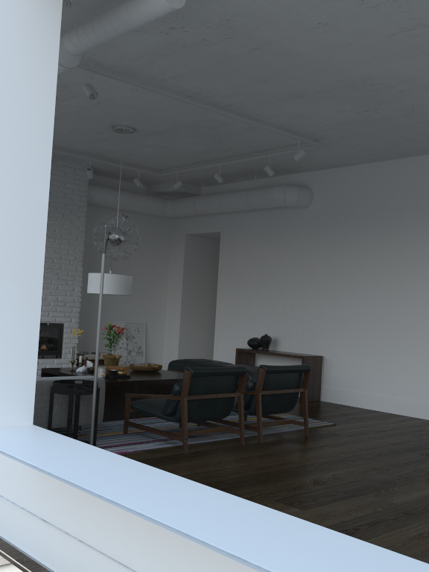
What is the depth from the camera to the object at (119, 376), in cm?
698.5
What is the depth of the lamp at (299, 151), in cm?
747.4
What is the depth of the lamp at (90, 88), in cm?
561.1
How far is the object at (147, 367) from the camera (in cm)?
781.3
